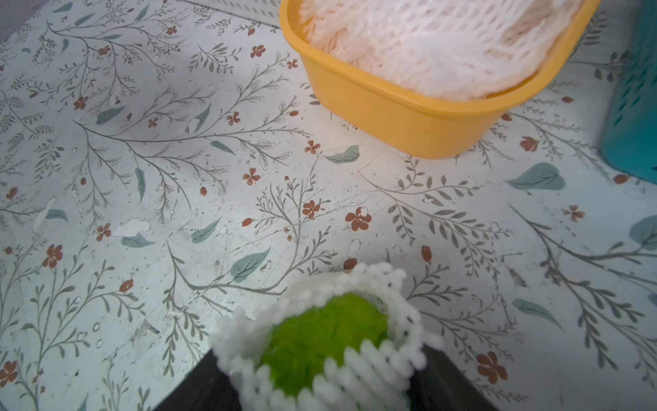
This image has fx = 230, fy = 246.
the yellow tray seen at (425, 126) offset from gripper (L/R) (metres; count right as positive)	0.054
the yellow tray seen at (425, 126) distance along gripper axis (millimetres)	68
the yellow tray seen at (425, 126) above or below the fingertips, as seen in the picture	above
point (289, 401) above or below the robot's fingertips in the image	below
